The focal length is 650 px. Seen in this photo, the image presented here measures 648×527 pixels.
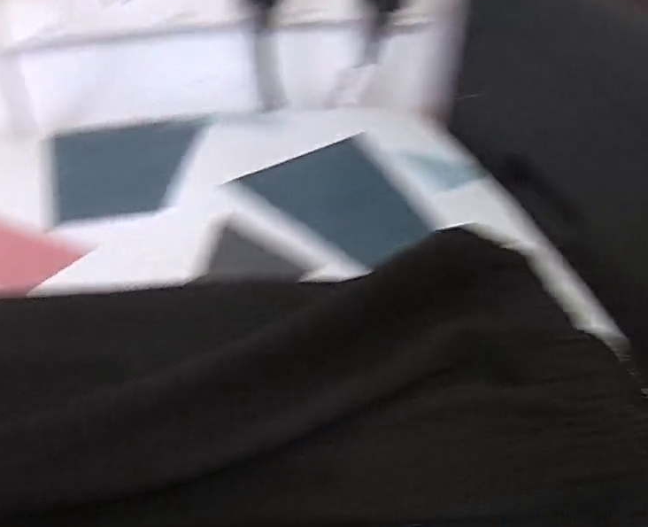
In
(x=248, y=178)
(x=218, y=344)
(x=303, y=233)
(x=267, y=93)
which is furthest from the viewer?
(x=267, y=93)

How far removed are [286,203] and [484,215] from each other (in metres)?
0.100

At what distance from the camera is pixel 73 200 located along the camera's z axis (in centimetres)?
31.4

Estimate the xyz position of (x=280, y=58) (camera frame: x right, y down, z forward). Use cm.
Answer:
(-2.6, -14.6, 45.5)

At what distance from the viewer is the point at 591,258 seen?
0.341 meters

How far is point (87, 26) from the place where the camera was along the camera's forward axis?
1.305 ft

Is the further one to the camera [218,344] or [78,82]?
[78,82]

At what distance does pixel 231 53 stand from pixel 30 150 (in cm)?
15.7

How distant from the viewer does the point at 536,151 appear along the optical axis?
378 mm

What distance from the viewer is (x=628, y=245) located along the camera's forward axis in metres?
0.314

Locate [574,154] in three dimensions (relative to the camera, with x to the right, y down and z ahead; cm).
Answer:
(13.9, -6.3, 34.6)

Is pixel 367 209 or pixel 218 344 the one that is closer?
pixel 218 344

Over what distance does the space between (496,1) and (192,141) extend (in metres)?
0.210

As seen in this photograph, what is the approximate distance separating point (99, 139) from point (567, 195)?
26.8 cm

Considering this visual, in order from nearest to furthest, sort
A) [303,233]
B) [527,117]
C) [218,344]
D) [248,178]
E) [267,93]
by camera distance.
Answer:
[218,344] → [303,233] → [248,178] → [527,117] → [267,93]

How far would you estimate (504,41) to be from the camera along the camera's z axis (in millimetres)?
390

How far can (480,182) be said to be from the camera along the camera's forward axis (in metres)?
0.359

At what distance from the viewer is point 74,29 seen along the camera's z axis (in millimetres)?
397

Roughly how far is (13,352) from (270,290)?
92 millimetres

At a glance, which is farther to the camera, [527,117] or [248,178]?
[527,117]

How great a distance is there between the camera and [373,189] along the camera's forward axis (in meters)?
0.340

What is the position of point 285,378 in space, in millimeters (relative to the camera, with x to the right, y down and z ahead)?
(-11, 34, 195)

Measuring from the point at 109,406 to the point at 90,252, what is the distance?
0.396 feet
